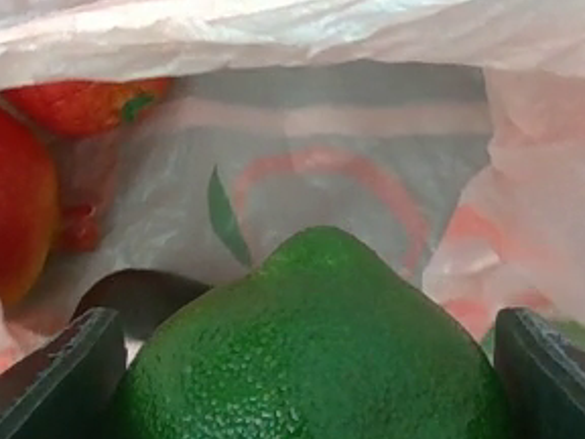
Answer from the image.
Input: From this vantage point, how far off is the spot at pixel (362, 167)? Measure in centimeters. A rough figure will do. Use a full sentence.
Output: The spot at pixel (362, 167) is at a depth of 28 centimeters.
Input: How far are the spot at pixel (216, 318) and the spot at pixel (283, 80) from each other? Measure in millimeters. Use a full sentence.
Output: The segment joining the spot at pixel (216, 318) and the spot at pixel (283, 80) has a length of 195 millimeters.
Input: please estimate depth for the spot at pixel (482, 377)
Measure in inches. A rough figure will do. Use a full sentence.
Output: The range from the camera to the spot at pixel (482, 377) is 5 inches.
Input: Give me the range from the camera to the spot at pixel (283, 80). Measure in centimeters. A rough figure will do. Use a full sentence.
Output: Measured from the camera, the spot at pixel (283, 80) is 30 centimeters away.
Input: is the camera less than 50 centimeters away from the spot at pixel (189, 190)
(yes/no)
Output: Yes
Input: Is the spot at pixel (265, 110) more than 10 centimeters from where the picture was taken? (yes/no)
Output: Yes
